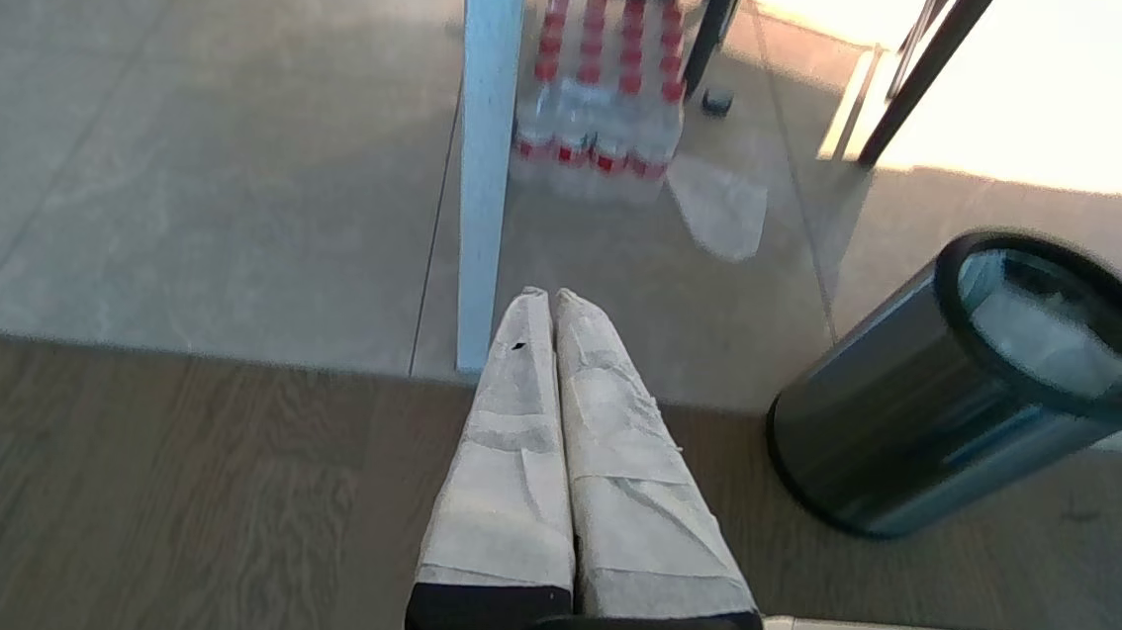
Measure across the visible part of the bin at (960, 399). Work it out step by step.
True size ≈ 22.4 cm
Edge pixels: (904, 285), (1002, 485)
Size in the image = √((1002 - 904)² + (485 - 285)²) = 223 px
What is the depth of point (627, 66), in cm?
92.9
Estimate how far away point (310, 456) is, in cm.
80.7
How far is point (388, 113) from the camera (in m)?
1.158
